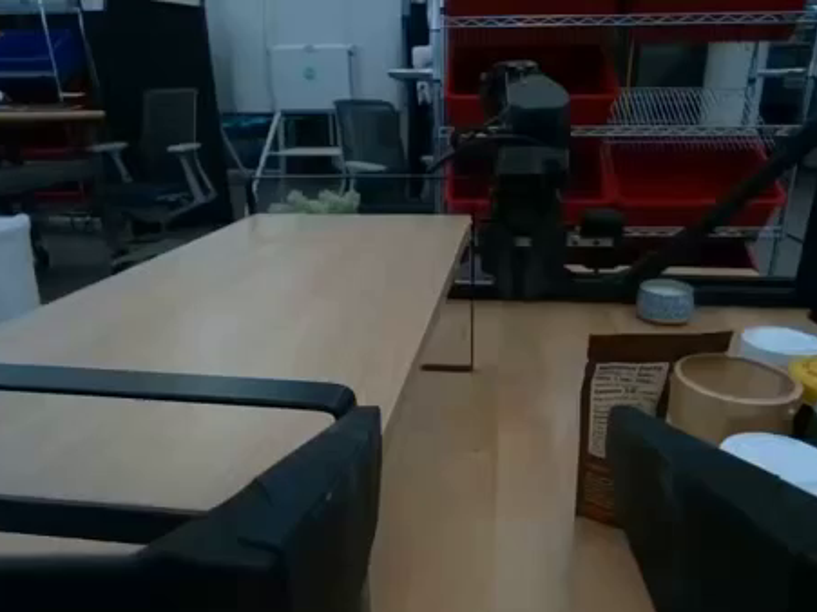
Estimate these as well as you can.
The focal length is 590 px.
> I need to center on the seasoning label at [627, 382]. Shift left or right?
Right
> I need to center on the white round lid at [779, 341]. Shift left or right?
Right
> What's the range from the camera to the seasoning label at [627, 382]?
32.3 cm
